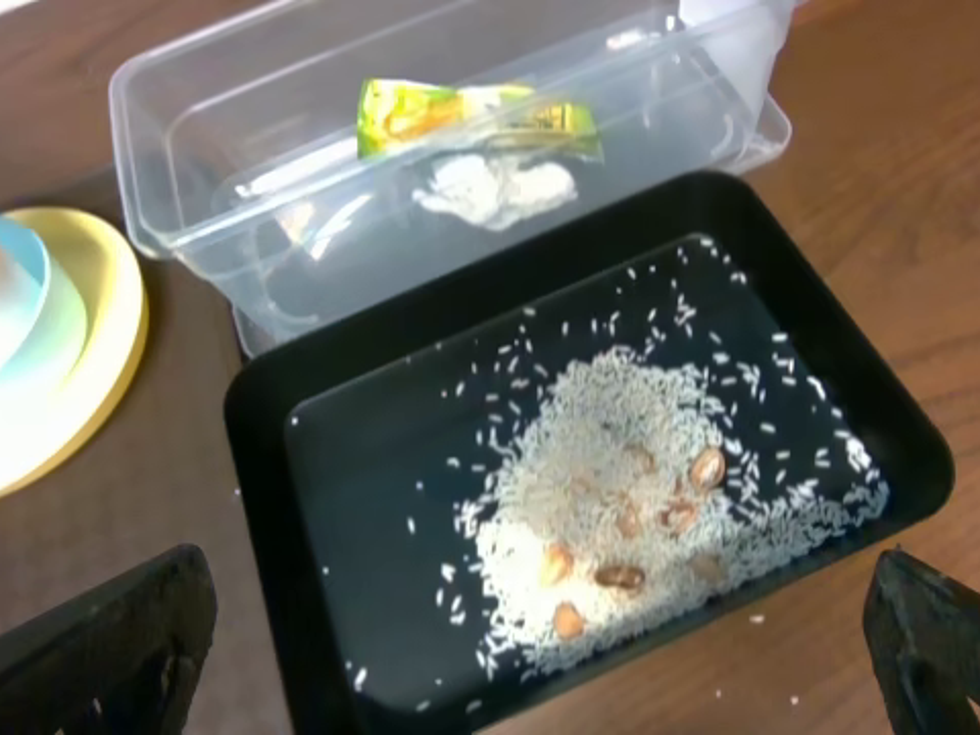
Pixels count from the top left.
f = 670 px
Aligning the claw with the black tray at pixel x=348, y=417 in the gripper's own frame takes 0.092 meters to the left and 0.090 meters down.
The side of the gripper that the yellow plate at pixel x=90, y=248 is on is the left.
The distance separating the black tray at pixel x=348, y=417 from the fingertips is 0.252 meters.
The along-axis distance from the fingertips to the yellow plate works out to 0.301 meters.
